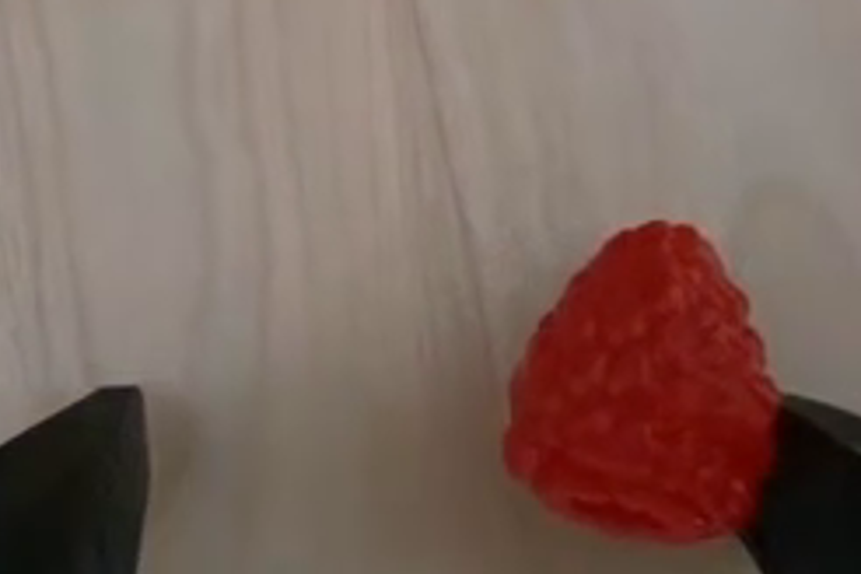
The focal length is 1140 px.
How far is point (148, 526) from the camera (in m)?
0.107
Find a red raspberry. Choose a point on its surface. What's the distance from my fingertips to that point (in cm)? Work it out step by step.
Where the fingertips would meet: pixel (430, 444), depth: about 11.0 cm
Red raspberry: pixel (645, 383), depth: about 9.1 cm
Forward = object depth - fingertip depth = 9.1 - 11.0 = -1.9 cm
Right of the fingertips: about 1.6 cm
Down from the fingertips: about -0.8 cm
Total distance = sqrt(forward^2 + right^2 + down^2) = sqrt((-1.9)^2 + 1.6^2 + (-0.8)^2) = 2.6 cm
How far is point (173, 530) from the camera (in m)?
0.106
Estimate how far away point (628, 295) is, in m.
0.092
